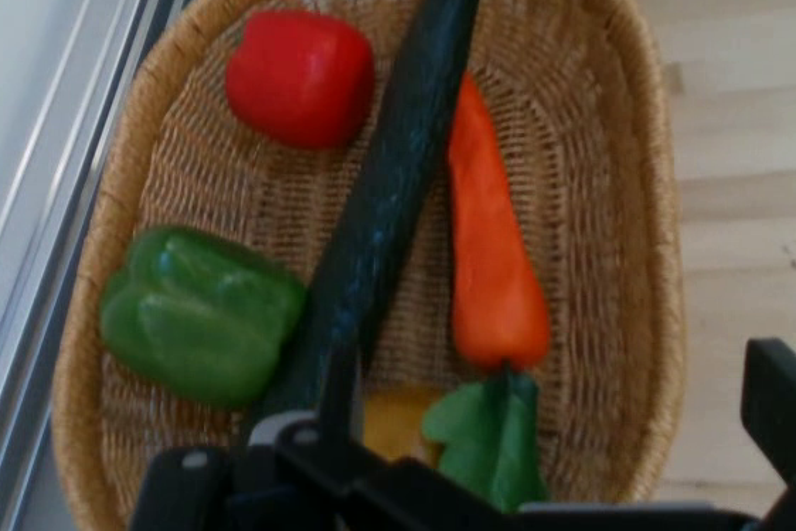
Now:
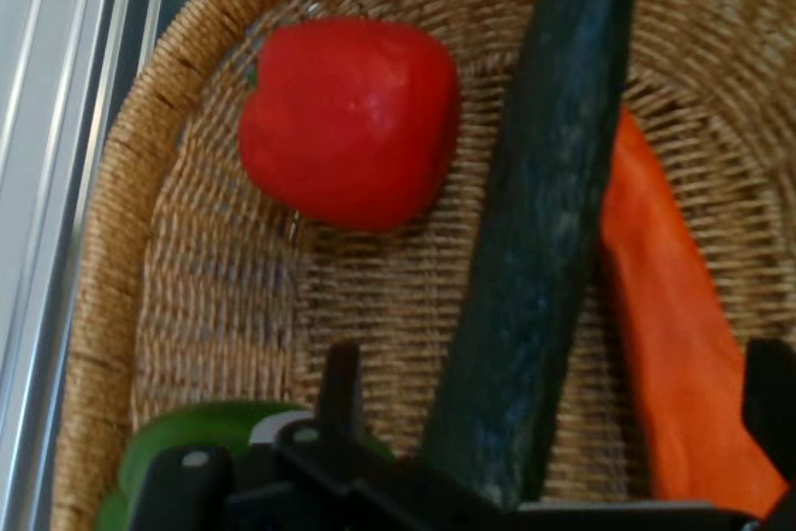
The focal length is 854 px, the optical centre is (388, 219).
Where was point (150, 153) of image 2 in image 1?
[165, 82]
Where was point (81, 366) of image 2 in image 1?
[105, 199]
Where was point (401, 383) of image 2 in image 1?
[313, 253]
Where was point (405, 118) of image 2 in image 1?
[332, 69]
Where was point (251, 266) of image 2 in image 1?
[222, 176]
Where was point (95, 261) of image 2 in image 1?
[122, 139]
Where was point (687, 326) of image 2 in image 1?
[488, 207]
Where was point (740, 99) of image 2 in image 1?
[550, 91]
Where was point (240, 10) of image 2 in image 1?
[236, 1]
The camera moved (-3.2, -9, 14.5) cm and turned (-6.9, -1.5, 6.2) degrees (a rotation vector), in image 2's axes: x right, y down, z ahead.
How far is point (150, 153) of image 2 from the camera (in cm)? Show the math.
In image 1: (165, 82)
Lens distortion: small
With the camera's turn undone = (165, 82) rotated by (6.9, 1.5, -6.2) degrees = (164, 0)
Shift in y = 0 - 153 = -153 px
Pixels from centre = 0 - 219 = -219 px
Depth = (focal length * move down - pixels from centre * move ahead) / shift = (854 * (-9) - (-219) * 14.5) / (-153) = (-7686 - (-3175.5)) / (-153) = -4510.5 / (-153) = 29.5 cm
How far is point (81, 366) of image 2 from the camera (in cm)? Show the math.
In image 1: (105, 199)
Lens distortion: small
With the camera's turn undone = (105, 199) rotated by (6.9, 1.5, -6.2) degrees = (121, 126)
Shift in y = 126 - 366 = -240 px
Pixels from centre = 126 - 219 = -93 px
Depth = (focal length * move down - pixels from centre * move ahead) / shift = (854 * (-9) - (-93) * 14.5) / (-240) = (-7686 - (-1348.5)) / (-240) = -6337.5 / (-240) = 26.4 cm
